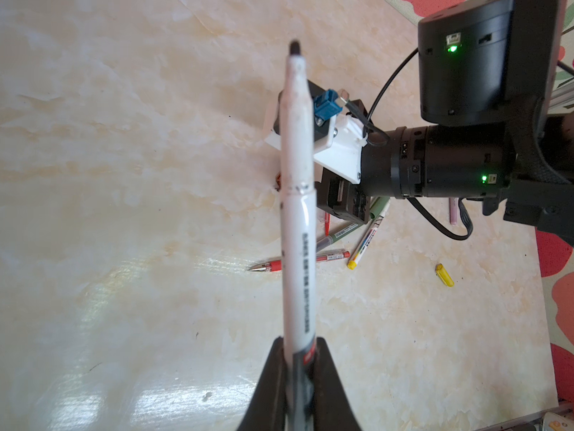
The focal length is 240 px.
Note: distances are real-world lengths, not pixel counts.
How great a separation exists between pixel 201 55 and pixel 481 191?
1.016 feet

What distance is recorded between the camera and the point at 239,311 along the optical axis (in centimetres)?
25.6

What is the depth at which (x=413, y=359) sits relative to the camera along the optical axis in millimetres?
349

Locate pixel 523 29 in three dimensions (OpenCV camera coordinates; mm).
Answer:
(126, -93, 120)

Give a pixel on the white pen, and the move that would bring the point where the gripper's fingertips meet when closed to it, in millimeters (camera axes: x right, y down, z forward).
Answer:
(296, 208), offset (-1, -51, -30)

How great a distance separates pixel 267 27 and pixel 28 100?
0.269m

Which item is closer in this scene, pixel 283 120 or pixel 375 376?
pixel 283 120

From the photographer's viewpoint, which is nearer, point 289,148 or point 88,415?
point 289,148

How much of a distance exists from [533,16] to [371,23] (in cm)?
39.5

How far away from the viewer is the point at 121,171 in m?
0.231

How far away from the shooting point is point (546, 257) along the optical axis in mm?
614

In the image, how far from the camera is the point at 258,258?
273mm

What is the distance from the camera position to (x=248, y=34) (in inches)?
12.32

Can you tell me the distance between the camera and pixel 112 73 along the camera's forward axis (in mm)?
240

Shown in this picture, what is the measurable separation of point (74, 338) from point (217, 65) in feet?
0.934

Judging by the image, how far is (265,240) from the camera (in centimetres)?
28.0

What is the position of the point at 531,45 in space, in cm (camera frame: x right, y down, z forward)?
(13.2, -8.5, 12.1)

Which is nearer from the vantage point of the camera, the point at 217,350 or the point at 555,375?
the point at 217,350
